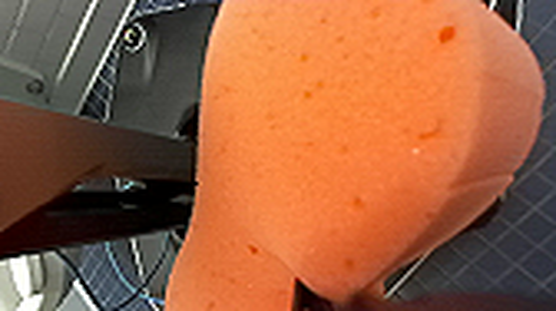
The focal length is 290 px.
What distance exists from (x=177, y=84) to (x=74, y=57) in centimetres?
73.6

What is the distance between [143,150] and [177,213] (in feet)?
0.24

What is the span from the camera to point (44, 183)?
14.2 centimetres

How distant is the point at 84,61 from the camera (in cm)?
103.4

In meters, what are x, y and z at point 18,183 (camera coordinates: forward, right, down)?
(0.133, -0.117, 0.012)

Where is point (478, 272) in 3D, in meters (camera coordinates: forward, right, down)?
(0.502, 0.364, 0.201)

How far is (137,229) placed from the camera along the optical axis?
0.21 meters

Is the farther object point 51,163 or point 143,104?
point 143,104

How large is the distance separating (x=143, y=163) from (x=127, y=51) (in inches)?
18.76

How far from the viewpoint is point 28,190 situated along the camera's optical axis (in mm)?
136

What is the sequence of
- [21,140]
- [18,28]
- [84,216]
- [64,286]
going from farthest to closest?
[18,28]
[64,286]
[84,216]
[21,140]

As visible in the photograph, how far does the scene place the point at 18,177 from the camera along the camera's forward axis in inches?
5.22

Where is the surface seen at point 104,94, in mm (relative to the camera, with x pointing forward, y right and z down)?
(1010, -582, -224)

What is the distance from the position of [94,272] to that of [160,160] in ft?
3.38

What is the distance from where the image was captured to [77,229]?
17.3 centimetres

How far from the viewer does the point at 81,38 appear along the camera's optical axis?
38.29 inches

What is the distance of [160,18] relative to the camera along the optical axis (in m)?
0.55

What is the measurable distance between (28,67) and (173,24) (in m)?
0.67

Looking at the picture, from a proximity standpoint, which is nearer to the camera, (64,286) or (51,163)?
(51,163)

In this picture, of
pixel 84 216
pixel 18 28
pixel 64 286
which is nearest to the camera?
pixel 84 216

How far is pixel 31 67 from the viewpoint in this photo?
0.91 metres

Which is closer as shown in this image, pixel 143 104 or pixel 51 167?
pixel 51 167

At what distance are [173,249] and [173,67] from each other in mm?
323
